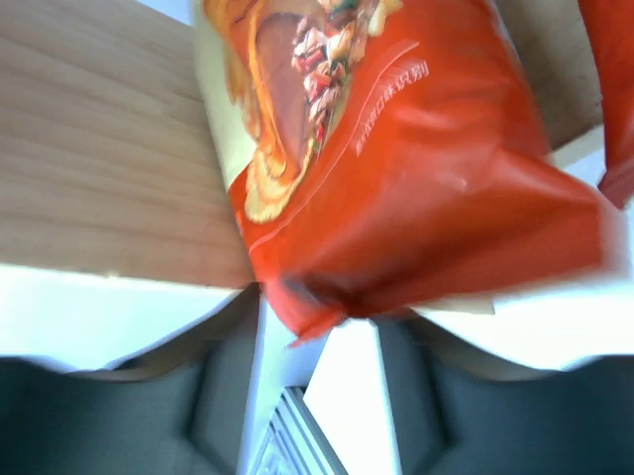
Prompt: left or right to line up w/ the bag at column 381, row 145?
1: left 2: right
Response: 2

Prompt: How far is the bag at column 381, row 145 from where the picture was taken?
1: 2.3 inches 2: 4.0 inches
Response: 2

